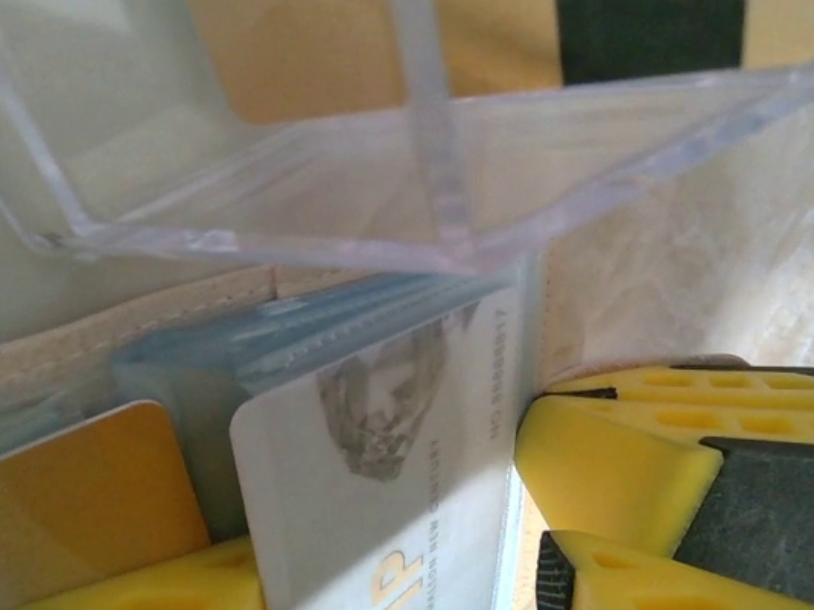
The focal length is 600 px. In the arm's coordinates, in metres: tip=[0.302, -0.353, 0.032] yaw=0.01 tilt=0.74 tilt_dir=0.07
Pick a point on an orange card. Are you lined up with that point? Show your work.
Orange card: pixel (63, 501)
Spot straight below the gripper: (406, 543)
Offset right in the image ≈ -0.043 m
Offset up in the image ≈ 0.026 m
Image right, in the arm's axes = (cos(yaw), sin(yaw)) = (cos(0.01), sin(0.01)) = (1.000, 0.010)
Image up, in the arm's axes = (-sin(yaw), cos(yaw)) = (-0.010, 1.000)
Move = offset right × image right + offset up × image up = -0.043 × (1.000, 0.010) + 0.026 × (-0.010, 1.000) = (-0.043, 0.026) m
Target = tip + move = (0.302, -0.353) + (-0.043, 0.026) = (0.259, -0.327) m
Length of the move = √((-0.043)² + 0.026²) = 0.050 m
Lined up (within 0.02 m)? 0.050 ≥ 0.02, so no
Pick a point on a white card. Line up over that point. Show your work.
White card: pixel (382, 531)
Spot straight below the gripper: (406, 543)
Offset right in the image ≈ -0.006 m
Offset up in the image ≈ 0.006 m
Image right, in the arm's axes = (cos(yaw), sin(yaw)) = (cos(0.01), sin(0.01)) = (1.000, 0.010)
Image up, in the arm's axes = (-sin(yaw), cos(yaw)) = (-0.010, 1.000)
Move = offset right × image right + offset up × image up = -0.006 × (1.000, 0.010) + 0.006 × (-0.010, 1.000) = (-0.006, 0.006) m
Target = tip + move = (0.302, -0.353) + (-0.006, 0.006) = (0.296, -0.347) m
Length of the move = √((-0.006)² + 0.006²) = 0.008 m
Lined up before moving (within 0.02 m)? 0.008 < 0.02, so yes
